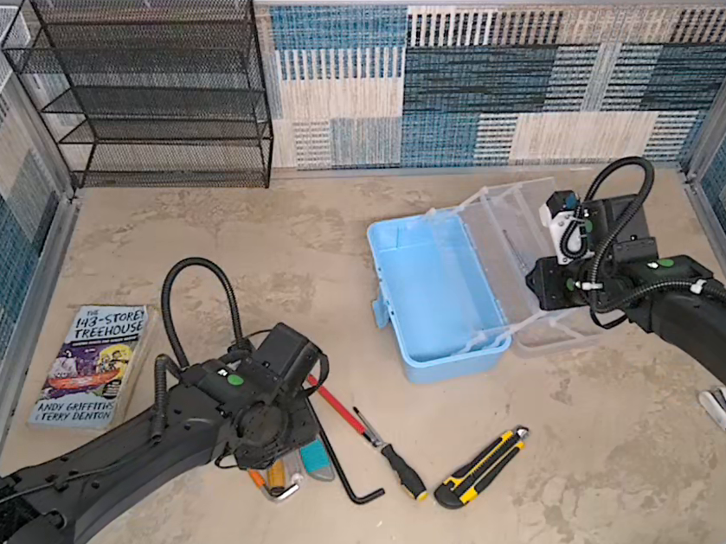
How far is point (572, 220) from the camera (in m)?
0.81
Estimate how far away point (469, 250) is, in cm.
102.9
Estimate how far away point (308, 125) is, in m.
1.20
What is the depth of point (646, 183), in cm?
71.6
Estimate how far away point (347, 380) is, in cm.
96.4
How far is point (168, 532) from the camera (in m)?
0.84
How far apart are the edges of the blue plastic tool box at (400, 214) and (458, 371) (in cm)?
28.9
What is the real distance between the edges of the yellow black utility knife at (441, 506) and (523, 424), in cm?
16.4
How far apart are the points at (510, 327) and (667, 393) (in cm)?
25.3
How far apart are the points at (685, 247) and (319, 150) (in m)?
0.67
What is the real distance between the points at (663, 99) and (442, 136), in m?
0.39
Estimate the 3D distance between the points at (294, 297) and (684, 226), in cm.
68.8
